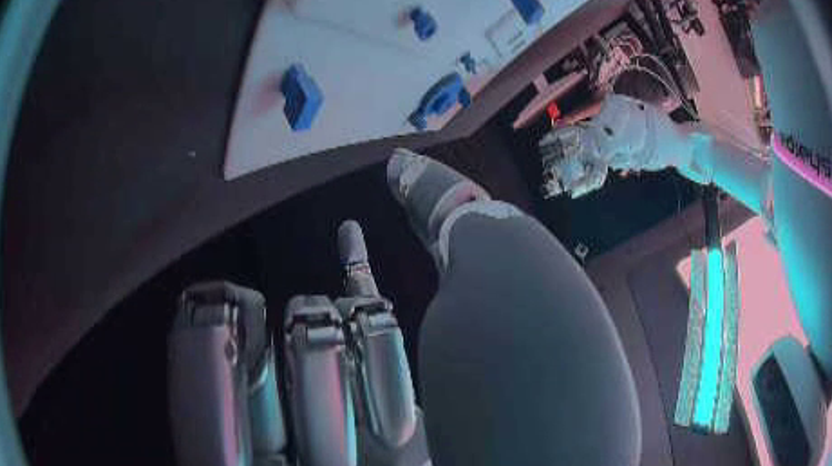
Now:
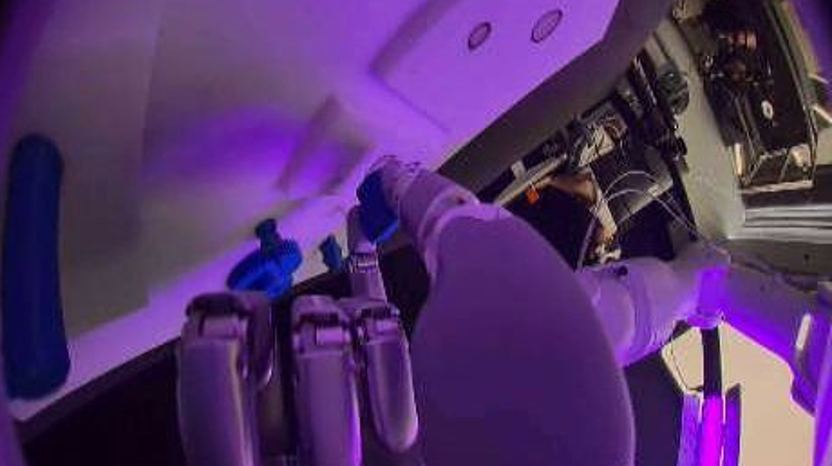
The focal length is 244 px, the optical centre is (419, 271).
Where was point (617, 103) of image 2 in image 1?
[632, 25]
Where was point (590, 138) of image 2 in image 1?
[608, 55]
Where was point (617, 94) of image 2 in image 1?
[631, 17]
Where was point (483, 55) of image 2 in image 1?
out of view
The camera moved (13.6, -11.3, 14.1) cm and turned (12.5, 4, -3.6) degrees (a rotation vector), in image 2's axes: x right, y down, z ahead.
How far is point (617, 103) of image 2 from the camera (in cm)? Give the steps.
Same point in image 1: (632, 25)
Lens distortion: too large to triangulate
Depth: about 38.0 cm
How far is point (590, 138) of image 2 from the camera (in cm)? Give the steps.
Same point in image 1: (608, 55)
Lens distortion: too large to triangulate
Depth: about 90.9 cm
